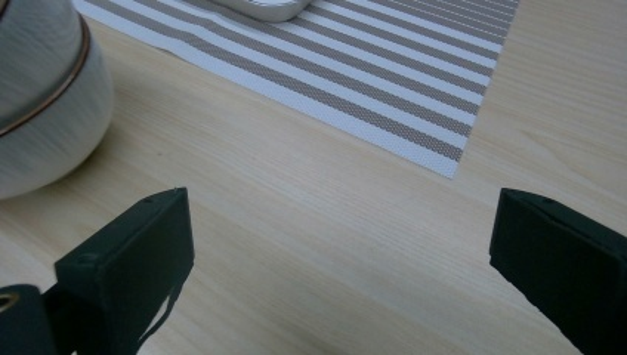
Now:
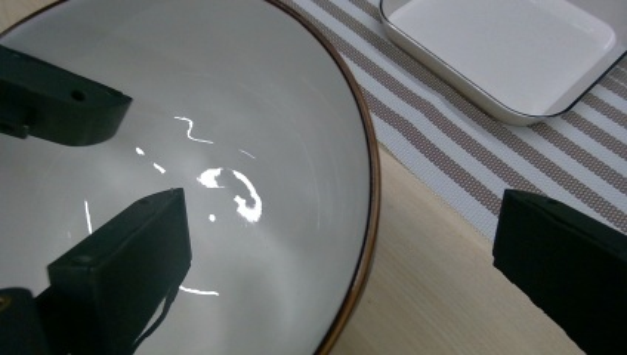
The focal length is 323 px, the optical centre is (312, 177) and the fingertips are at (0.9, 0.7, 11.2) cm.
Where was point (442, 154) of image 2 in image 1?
[234, 55]
